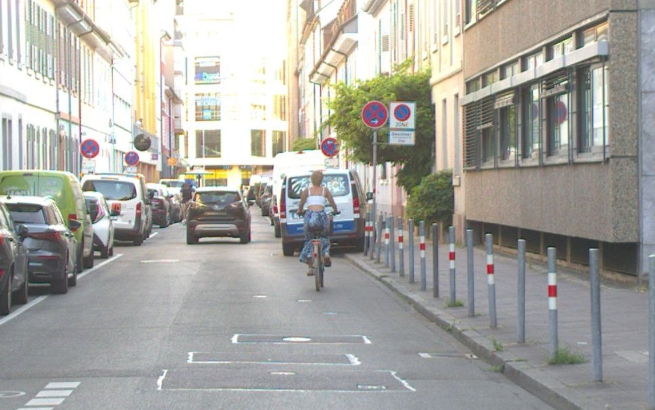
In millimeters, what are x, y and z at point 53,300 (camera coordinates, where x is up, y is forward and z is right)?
(-1265, 30807, -3656)

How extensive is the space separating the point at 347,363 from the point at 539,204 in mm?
21410

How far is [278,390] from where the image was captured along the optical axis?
17.7 metres

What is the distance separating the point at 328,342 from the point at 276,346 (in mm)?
717

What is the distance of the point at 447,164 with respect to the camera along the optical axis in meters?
61.3

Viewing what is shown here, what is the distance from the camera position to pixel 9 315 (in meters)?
27.9

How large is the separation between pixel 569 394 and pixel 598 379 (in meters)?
0.74

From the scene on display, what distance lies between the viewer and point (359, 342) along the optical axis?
23.0 meters

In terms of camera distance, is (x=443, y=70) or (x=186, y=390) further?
(x=443, y=70)

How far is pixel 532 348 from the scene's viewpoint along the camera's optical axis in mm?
20879

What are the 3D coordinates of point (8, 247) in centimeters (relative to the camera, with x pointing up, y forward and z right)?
(-52, 2819, -389)

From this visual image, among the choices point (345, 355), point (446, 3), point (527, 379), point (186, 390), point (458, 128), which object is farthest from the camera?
point (446, 3)

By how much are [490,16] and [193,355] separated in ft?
103

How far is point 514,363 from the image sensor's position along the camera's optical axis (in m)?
20.2

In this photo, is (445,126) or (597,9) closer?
(597,9)

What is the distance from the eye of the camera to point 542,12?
134ft

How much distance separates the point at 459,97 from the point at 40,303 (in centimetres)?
2880

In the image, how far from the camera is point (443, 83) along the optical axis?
200ft

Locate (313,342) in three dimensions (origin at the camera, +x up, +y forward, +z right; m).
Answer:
(-1.35, 22.95, -0.14)

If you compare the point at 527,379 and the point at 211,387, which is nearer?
the point at 211,387

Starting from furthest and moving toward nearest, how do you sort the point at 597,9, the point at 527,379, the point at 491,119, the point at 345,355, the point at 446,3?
the point at 446,3 → the point at 491,119 → the point at 597,9 → the point at 345,355 → the point at 527,379

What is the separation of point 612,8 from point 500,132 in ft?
51.2

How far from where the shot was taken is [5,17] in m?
58.3
